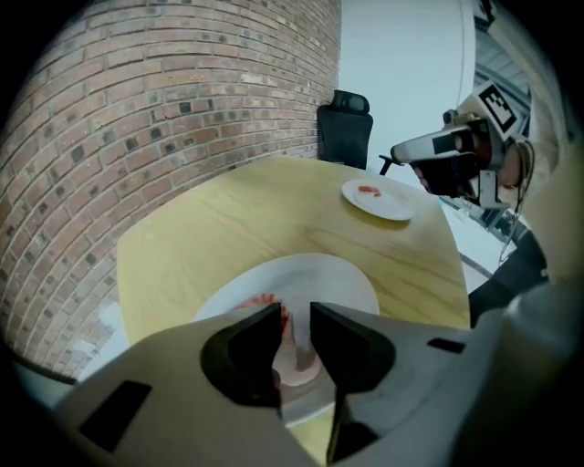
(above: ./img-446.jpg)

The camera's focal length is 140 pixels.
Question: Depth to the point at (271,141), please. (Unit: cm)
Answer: Somewhere near 68.4 centimetres.

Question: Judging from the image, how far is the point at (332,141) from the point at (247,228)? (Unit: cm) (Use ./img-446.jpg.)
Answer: They're about 111.5 centimetres apart.

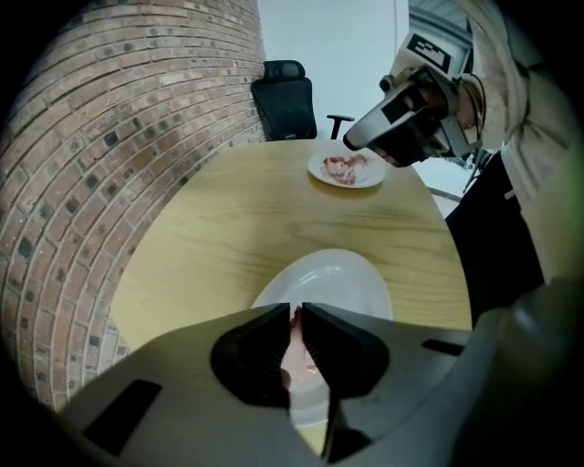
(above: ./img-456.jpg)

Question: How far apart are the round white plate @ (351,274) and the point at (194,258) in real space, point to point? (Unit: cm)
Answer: About 21.5 centimetres apart.

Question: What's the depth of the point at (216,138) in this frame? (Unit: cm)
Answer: It's roughly 57.0 centimetres from the lens.

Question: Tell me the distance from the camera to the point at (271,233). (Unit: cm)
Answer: Looks like 18.8 centimetres.

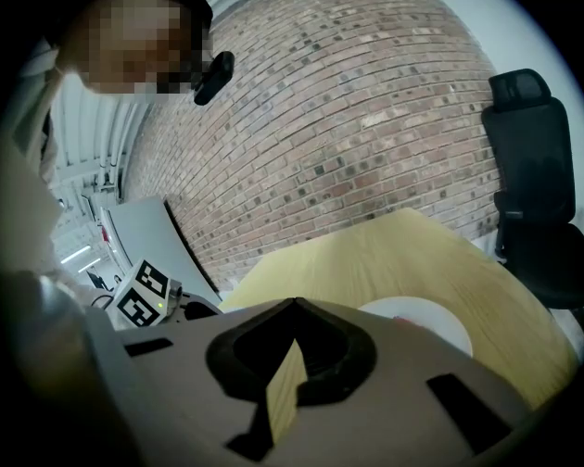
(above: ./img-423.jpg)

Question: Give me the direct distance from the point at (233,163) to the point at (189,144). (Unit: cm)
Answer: Estimated: 45.6 centimetres.

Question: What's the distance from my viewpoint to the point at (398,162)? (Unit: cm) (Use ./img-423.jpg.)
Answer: 47.4 centimetres.

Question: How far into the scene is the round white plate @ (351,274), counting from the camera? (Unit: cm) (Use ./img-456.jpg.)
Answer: The depth is 13.1 centimetres.

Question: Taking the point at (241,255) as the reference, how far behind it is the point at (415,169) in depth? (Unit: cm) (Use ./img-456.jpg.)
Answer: The point at (415,169) sits 6.9 centimetres further back.

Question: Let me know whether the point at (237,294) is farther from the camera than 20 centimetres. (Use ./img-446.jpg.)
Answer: no

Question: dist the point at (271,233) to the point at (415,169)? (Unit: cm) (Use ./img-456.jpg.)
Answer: Approximately 35.9 centimetres.

